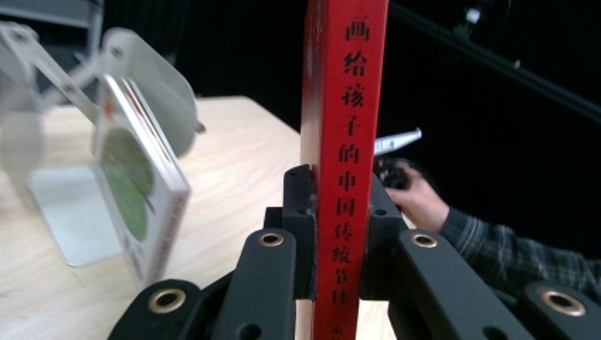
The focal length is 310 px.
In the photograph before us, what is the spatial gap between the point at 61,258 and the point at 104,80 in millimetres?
175

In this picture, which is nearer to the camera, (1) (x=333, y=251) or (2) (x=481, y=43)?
(1) (x=333, y=251)

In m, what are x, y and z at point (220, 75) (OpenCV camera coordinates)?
(-0.462, -0.546, 1.772)

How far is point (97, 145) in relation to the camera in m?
0.349

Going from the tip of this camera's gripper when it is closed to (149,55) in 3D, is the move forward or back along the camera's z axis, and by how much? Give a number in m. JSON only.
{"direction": "forward", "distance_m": 0.168}

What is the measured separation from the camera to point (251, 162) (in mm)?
543

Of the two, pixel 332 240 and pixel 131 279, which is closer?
pixel 332 240

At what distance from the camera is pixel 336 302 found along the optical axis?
0.079 m

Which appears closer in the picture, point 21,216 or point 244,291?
point 244,291

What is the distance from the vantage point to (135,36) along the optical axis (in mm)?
299

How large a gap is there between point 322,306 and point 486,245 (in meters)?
0.466

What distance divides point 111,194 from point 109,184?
0.011m

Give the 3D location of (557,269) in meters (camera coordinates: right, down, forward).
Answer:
(0.361, 0.140, 0.429)

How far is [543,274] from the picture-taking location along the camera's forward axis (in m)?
0.425

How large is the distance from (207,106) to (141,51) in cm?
35.1

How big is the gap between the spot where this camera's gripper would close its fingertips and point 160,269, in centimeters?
21.3

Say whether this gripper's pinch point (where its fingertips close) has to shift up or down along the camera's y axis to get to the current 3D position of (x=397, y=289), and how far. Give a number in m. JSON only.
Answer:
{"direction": "down", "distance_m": 0.022}

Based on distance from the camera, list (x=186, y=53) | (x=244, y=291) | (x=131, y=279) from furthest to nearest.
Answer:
(x=186, y=53) → (x=131, y=279) → (x=244, y=291)

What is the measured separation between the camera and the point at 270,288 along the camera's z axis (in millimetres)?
57

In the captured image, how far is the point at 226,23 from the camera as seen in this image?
1591mm

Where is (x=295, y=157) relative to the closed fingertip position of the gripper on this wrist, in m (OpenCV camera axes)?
(-0.020, -0.033, 0.515)

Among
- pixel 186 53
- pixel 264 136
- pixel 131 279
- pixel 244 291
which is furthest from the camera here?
pixel 186 53

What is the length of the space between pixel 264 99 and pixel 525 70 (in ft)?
3.945

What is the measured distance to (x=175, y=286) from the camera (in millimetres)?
59

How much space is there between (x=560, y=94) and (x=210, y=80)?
1591 millimetres

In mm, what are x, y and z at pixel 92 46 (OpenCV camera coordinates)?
(-1300, -778, 1909)

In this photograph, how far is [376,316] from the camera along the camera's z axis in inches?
14.75
